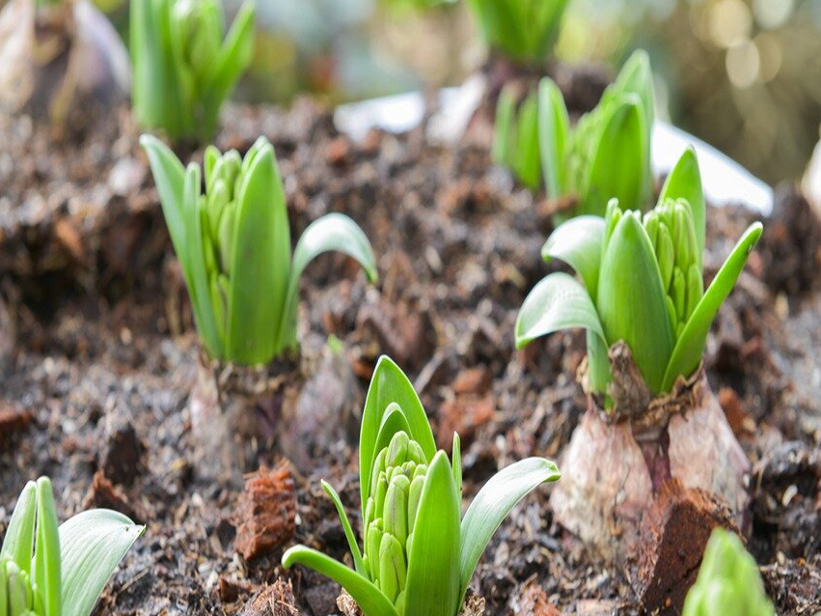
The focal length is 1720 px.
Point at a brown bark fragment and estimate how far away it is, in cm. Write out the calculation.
Location: (674, 545)
Edges: (646, 607), (699, 489)
Span in pixels = √((699 - 646)² + (607 - 489)²) = 129 px
Real span ≈ 3.8 cm
Depth = focal length × real span / span in pixels = 1720 × 3.8 / 129 = 50.7 cm
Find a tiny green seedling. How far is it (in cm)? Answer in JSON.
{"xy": [416, 517], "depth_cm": 43.1}
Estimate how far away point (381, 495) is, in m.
0.443
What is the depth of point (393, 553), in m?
0.436
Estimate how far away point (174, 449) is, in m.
0.590
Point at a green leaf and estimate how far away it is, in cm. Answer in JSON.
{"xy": [49, 592], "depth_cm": 41.6}
